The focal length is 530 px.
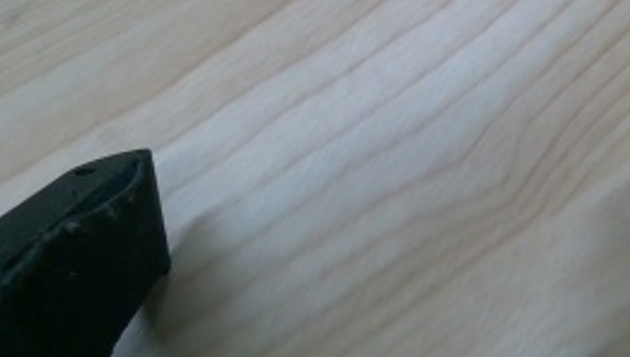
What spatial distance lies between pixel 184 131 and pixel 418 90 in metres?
0.048

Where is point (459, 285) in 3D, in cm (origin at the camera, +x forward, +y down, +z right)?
(9.0, 1.9, 2.6)

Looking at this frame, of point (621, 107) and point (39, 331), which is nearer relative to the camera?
point (39, 331)

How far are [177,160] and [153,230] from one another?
0.083 feet

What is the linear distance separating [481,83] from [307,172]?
1.60 inches

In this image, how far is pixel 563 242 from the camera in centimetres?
9.1

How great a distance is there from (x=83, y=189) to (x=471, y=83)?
0.074m

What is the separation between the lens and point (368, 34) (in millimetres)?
113

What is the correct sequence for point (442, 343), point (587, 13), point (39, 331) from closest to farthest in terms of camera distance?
1. point (39, 331)
2. point (442, 343)
3. point (587, 13)

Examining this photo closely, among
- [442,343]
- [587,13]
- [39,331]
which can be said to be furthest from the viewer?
[587,13]

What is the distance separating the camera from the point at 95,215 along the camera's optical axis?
70 mm

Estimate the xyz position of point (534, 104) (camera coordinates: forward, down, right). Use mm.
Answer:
(103, -15, 45)

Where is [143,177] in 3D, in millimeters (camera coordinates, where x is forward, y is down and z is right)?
(81, 0, -25)

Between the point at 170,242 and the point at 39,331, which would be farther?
the point at 170,242

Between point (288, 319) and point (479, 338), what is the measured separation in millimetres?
33

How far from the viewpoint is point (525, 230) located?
9.3cm

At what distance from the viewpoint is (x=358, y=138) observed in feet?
0.340

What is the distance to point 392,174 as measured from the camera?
0.100 m

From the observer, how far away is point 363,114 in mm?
106

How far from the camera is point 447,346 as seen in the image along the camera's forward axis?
0.086 m

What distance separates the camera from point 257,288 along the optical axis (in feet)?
0.309

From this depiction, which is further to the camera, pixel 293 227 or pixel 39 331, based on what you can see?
pixel 293 227
